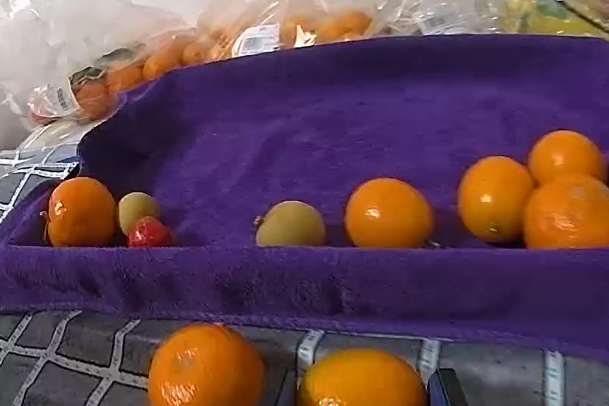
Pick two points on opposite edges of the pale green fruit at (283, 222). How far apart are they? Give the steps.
Real size ≈ 2.6 cm
Endpoints: (259, 222), (323, 222)
Apparent size = 323 - 259 = 64 px
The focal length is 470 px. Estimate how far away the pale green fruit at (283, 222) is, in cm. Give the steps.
Depth = focal length × real size / apparent size = 470 × 2.6 / 64 = 19.1 cm
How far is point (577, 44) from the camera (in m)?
0.250
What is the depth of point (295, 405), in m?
0.114
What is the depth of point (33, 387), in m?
0.166
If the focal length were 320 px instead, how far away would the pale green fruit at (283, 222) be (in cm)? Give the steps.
Depth = focal length × real size / apparent size = 320 × 2.6 / 64 = 13.0 cm
